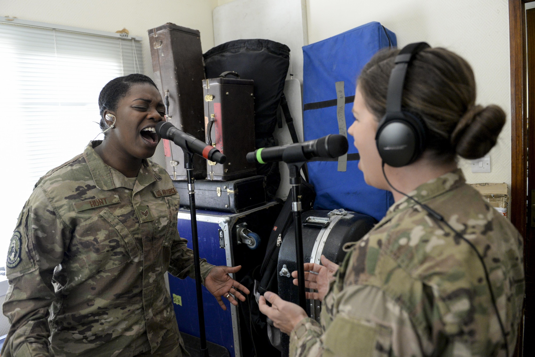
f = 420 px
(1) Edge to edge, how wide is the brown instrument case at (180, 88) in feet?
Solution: 0.6 feet.
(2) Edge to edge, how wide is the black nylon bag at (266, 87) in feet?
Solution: 1.2 feet.
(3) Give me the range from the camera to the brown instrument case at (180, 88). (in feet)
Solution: 5.9 feet.
